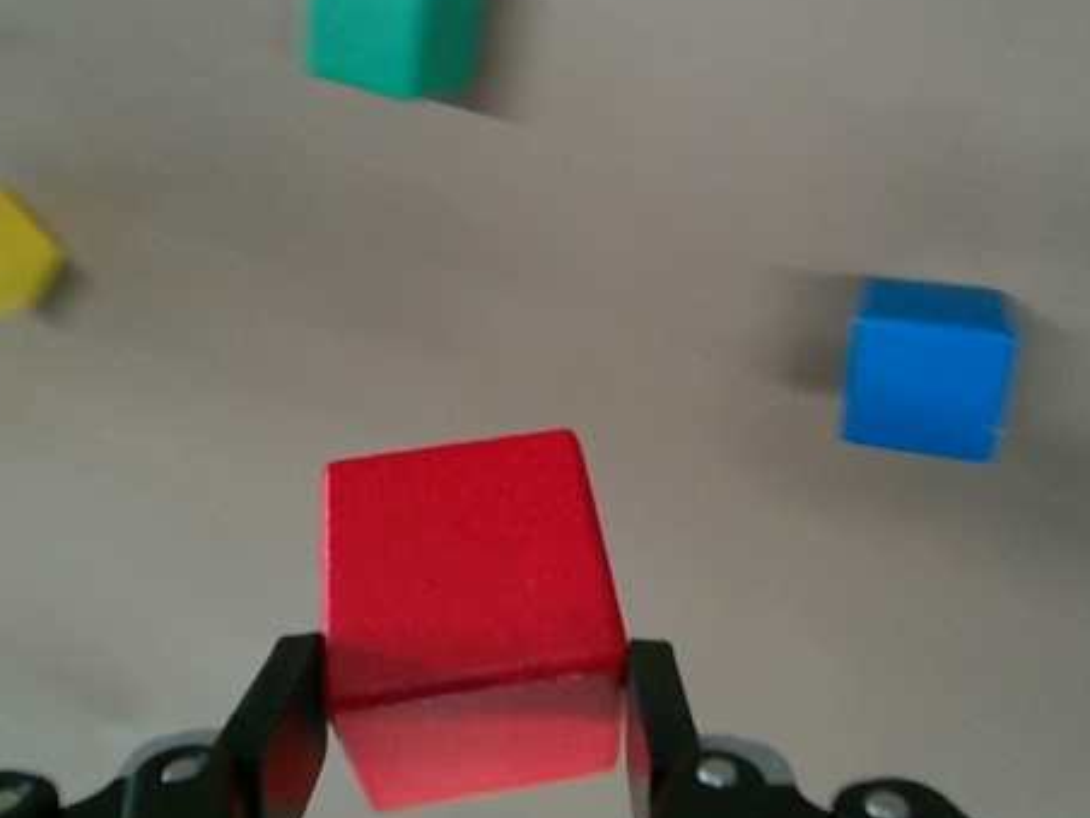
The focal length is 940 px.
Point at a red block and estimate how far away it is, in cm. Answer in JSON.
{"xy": [471, 602], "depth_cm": 15.6}
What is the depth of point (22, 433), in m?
0.578
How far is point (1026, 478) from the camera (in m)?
0.361
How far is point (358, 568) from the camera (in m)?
0.163
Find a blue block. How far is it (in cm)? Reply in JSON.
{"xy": [929, 370], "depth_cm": 31.4}
